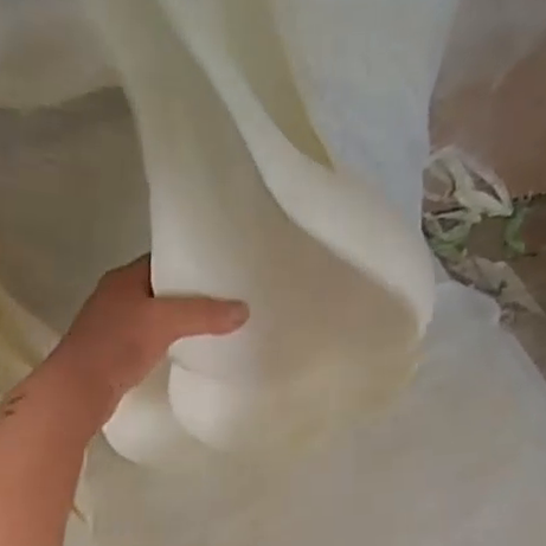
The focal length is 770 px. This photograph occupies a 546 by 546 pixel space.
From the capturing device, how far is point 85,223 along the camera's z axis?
624mm

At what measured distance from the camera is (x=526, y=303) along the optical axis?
0.66 metres

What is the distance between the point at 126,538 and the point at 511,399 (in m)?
0.31

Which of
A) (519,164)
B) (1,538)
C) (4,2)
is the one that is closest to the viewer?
(1,538)

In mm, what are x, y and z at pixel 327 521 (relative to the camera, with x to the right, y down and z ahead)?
(39, 178, 552)

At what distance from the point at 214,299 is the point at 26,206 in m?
0.23

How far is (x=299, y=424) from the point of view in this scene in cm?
52.8

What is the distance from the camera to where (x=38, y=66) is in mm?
490

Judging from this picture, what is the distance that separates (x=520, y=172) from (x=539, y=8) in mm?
172

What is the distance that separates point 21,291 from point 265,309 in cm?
24.5

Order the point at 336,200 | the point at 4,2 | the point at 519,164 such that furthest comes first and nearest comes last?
1. the point at 519,164
2. the point at 4,2
3. the point at 336,200

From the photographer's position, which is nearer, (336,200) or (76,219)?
(336,200)

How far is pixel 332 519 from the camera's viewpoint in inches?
21.81

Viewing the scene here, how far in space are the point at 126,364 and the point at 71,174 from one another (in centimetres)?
24.6

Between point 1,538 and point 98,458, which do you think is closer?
point 1,538

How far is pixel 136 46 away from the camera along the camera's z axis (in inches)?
16.03

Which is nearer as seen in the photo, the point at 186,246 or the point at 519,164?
the point at 186,246

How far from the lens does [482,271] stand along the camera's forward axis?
688 mm

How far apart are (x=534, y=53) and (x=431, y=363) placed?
0.26 m

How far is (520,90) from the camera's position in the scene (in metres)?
0.64

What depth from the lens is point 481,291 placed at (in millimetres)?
668

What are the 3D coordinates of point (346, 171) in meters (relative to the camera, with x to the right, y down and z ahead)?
(0.041, -0.057, 0.429)

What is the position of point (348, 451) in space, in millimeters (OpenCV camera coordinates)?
(58, 136, 589)
